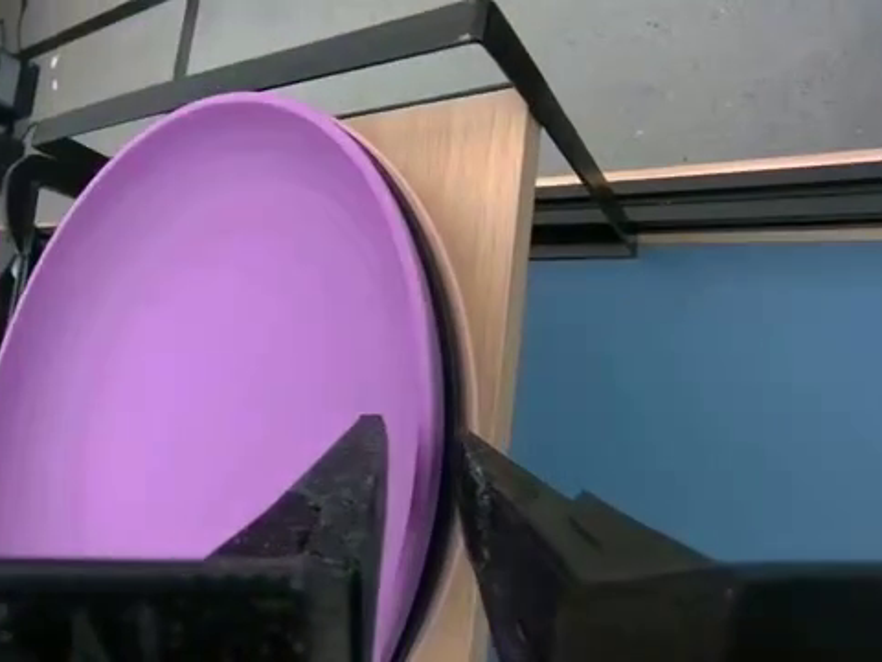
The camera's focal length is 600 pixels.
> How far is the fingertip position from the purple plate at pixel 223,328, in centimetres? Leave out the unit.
10.1
